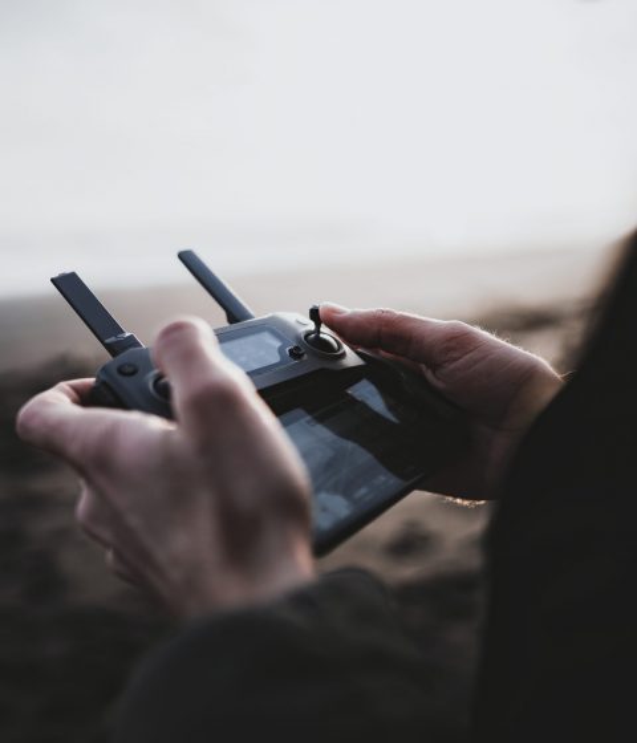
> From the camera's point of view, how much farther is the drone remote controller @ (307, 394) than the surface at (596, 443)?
0.208 m.
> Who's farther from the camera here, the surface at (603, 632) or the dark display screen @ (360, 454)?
The dark display screen @ (360, 454).
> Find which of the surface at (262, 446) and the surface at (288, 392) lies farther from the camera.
The surface at (288, 392).
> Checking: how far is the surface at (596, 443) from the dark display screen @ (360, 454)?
0.187 m.
